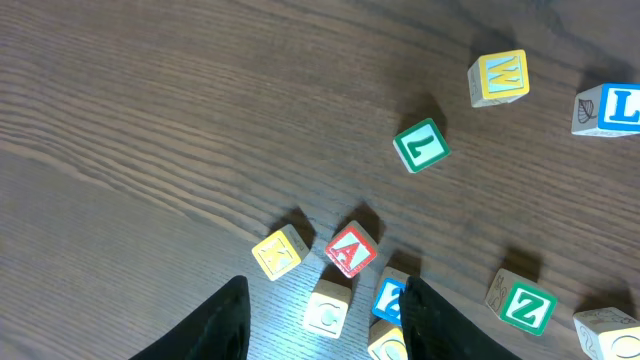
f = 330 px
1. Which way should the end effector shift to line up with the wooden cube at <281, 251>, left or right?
Left, I think.
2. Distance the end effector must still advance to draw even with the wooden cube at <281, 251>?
Close to 12.9 cm.
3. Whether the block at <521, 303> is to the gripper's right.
Yep.
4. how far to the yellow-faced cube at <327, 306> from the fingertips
The yellow-faced cube at <327, 306> is 16.1 cm away.
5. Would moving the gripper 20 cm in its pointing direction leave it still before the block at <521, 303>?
Nope.
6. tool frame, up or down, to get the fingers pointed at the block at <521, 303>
It's down.
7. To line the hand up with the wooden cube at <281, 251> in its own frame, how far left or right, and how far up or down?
Shift 3.1 cm left and 8.7 cm down.
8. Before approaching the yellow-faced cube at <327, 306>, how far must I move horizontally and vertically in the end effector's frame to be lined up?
Go 0.4 cm right and 12.0 cm down.
